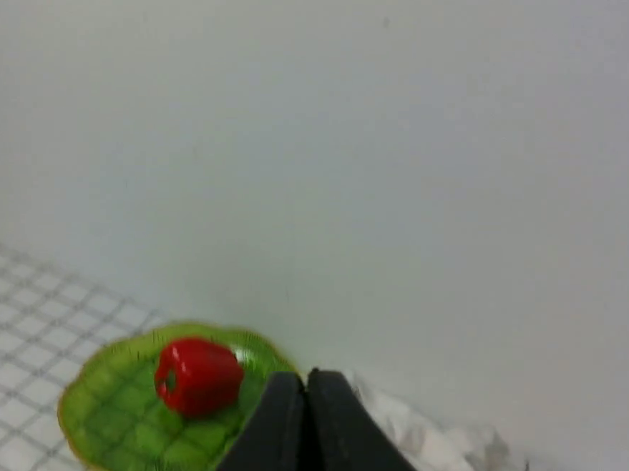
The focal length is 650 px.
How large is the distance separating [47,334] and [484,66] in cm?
54.5

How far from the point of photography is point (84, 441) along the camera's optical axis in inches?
22.62

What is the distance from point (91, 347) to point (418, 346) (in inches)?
14.33

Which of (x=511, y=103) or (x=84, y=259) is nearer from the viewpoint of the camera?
(x=511, y=103)

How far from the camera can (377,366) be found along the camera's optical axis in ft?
2.180

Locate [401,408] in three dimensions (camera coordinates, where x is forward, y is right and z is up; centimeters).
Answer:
(65.0, 8.6, -17.2)

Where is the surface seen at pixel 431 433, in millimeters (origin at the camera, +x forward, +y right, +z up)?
(621, 110, -188)

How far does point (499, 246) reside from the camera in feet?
1.807

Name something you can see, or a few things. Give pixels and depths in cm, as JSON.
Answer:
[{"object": "plate", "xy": [114, 419], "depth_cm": 60.7}]

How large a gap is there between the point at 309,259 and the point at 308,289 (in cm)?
3.7

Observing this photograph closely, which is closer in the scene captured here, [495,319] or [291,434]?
[291,434]

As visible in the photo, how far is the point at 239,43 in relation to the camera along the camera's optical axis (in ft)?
1.822

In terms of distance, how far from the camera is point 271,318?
692 millimetres

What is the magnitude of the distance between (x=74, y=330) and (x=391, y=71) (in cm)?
47.2

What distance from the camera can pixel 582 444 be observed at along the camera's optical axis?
24.03 inches

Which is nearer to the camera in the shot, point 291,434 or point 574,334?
point 291,434

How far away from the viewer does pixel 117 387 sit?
639mm

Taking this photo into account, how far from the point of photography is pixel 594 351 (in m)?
0.563
